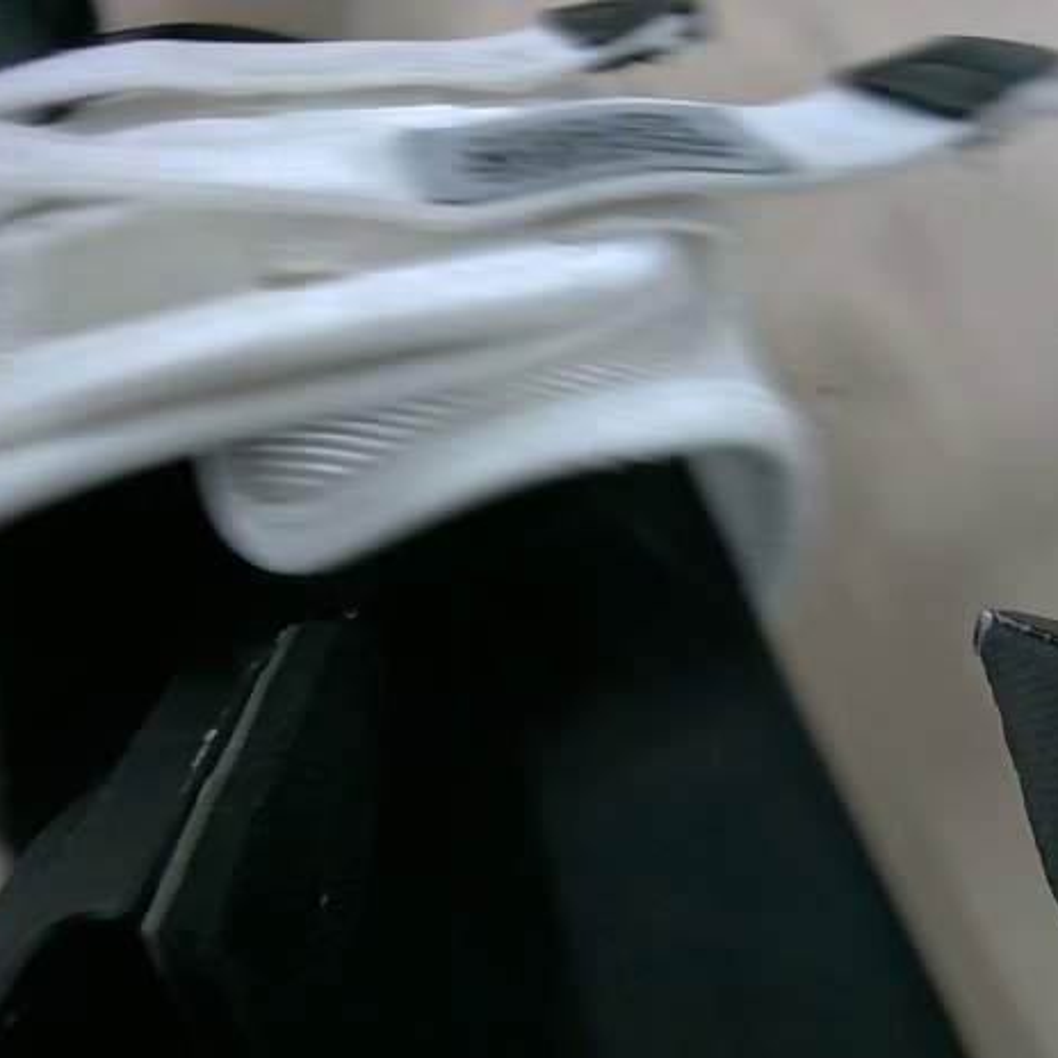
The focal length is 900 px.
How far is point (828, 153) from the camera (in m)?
0.101
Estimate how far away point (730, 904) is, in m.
0.096
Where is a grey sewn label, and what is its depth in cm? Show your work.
Pixel: (589, 142)
Edge pixels: (408, 166), (746, 131)
Apparent size = sqrt((746 - 408)^2 + (166 - 131)^2) = 340 px
Actual size: about 3.9 cm
Distance from the camera = focal length * actual size / apparent size = 900 * 3.9 / 340 = 10.3 cm
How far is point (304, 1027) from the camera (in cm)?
6.8
